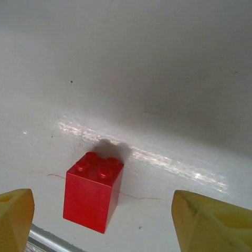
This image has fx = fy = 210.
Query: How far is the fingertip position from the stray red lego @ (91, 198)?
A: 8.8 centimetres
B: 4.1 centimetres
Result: B: 4.1 centimetres
